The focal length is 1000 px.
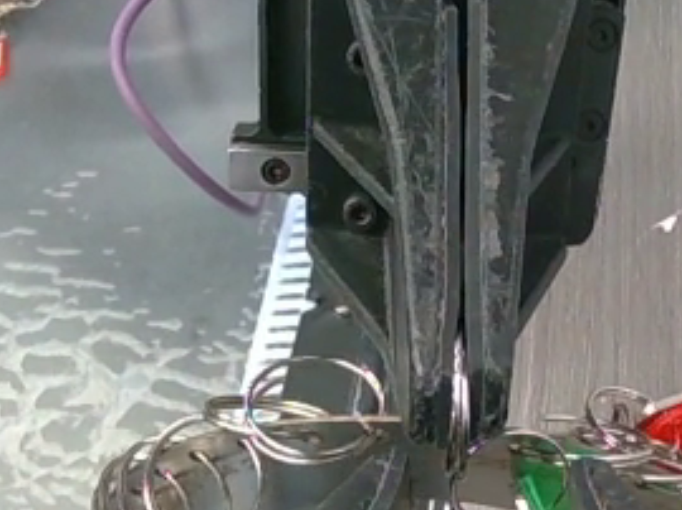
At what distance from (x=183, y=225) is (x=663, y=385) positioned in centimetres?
32.0

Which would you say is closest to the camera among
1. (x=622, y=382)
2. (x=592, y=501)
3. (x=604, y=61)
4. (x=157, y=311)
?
(x=592, y=501)

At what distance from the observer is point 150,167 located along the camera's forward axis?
69.0 cm

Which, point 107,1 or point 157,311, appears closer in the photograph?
point 157,311

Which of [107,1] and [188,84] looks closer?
[188,84]

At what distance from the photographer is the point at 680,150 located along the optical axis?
555mm

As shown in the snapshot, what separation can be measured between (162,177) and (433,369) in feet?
1.834

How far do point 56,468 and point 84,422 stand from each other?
1.14 inches

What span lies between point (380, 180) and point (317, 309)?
387mm

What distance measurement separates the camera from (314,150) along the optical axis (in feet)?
0.637

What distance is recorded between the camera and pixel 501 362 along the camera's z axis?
0.140m

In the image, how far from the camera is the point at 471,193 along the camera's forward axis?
0.149m

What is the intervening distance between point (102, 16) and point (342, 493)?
29.22 inches

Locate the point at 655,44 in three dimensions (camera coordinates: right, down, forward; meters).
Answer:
(0.196, -0.132, 0.611)

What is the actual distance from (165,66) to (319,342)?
290mm

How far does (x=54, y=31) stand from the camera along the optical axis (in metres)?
0.823

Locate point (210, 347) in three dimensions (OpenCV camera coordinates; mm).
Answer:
(-72, 54, 582)

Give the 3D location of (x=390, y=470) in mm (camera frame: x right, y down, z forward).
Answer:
(7, 30, 134)

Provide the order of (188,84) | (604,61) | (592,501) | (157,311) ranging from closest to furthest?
1. (592,501)
2. (604,61)
3. (157,311)
4. (188,84)

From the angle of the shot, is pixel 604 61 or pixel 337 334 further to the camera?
pixel 337 334

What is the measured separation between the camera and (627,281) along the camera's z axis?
0.515 m

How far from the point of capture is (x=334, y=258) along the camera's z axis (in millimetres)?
193

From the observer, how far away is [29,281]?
66.5cm
